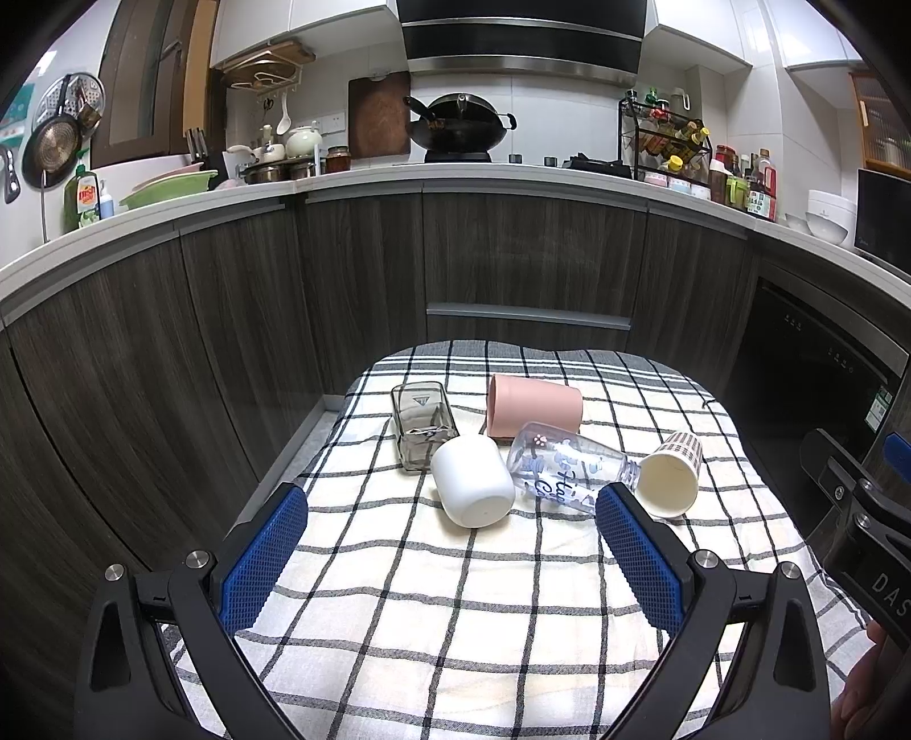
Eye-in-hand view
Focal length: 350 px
Input: What should the robot do to move the pink cup at (x=517, y=402) to where the white cup at (x=470, y=471) is? Give the distances along the camera's left/right, up/down and forward/back. Use centimeters.
Output: 5.6 centimetres to the left; 5.4 centimetres down; 8.9 centimetres back
Input: Is the white cup at (x=470, y=471) narrow enough for fingers limited to a 4 centimetres opening? Reply YES or NO.
Output: NO
Input: The spice rack at (x=631, y=134) stays where it is. Does the white cup at (x=470, y=471) need to be moved left or right to reach it?
Output: right
Input: Assuming the spice rack at (x=631, y=134) stays put, should the white cup at (x=470, y=471) be carried down or up in the picture to reach it?
Output: up
Input: The white cup at (x=470, y=471) is where the spice rack at (x=631, y=134) needs to go. Does it have to move closer to the camera or farther from the camera?
Output: closer
